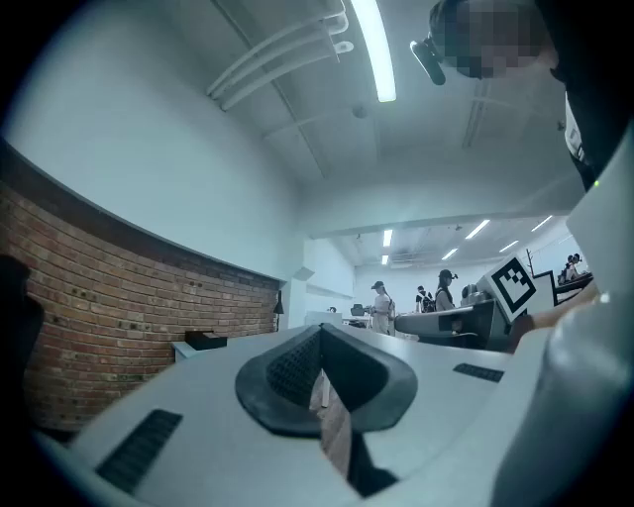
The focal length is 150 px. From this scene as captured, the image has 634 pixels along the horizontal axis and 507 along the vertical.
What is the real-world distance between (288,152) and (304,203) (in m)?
0.840

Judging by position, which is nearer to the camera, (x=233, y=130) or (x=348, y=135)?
(x=233, y=130)

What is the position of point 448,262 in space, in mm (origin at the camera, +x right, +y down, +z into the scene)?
(5159, 422, 4798)

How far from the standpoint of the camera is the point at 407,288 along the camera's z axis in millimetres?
5149

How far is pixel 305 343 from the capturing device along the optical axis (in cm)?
8.5

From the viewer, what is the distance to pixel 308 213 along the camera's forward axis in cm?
231.0

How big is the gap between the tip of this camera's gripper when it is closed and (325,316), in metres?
2.426

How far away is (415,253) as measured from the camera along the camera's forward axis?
5.376 m

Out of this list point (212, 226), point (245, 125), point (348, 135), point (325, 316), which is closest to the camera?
point (212, 226)

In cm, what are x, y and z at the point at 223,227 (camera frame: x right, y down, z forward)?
(-78.9, -21.0, 113.0)

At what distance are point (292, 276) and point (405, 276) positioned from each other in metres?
5.061

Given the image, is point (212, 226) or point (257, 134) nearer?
point (212, 226)

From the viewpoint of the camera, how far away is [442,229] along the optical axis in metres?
3.865

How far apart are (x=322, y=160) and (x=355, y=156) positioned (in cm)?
52.6

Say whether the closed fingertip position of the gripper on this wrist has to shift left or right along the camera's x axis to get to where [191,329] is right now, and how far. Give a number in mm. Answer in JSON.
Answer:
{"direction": "left", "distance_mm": 971}

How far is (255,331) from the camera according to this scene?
4.877 feet

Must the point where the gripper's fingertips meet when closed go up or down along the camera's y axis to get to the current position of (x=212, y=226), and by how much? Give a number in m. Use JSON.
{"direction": "up", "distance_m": 0.259}

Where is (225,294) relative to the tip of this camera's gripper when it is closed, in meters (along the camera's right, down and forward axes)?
(-0.852, 0.337, 1.113)

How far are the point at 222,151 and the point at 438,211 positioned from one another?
2.451 metres

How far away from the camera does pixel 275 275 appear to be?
175.7 centimetres

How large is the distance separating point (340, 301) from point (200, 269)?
4.411 metres

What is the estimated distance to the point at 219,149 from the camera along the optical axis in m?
1.053

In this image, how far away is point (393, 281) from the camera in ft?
17.771

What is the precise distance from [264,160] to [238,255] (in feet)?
4.092

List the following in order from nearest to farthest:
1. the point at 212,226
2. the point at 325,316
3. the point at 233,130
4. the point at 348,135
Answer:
the point at 212,226, the point at 233,130, the point at 348,135, the point at 325,316

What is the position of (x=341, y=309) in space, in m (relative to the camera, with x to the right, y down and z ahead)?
(0.803, 1.930, 4.819)

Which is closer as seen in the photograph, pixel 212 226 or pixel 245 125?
pixel 212 226
